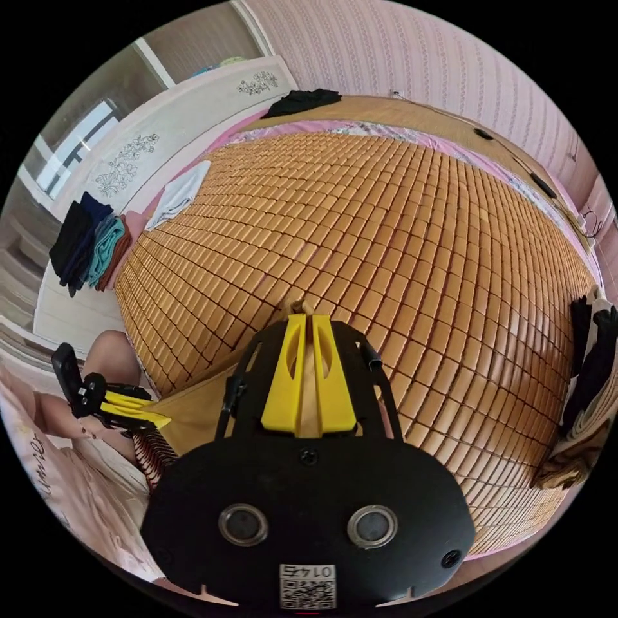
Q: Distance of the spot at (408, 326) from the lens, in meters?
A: roughly 0.215 meters
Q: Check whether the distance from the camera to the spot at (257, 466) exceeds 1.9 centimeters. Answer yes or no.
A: yes
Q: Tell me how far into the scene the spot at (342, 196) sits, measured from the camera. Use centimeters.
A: roughly 31.9 centimeters
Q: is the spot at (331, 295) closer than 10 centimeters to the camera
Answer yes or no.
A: no
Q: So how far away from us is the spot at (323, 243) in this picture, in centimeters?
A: roughly 28.9 centimeters
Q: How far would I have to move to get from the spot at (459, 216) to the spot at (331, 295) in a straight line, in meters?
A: roughly 0.307 meters
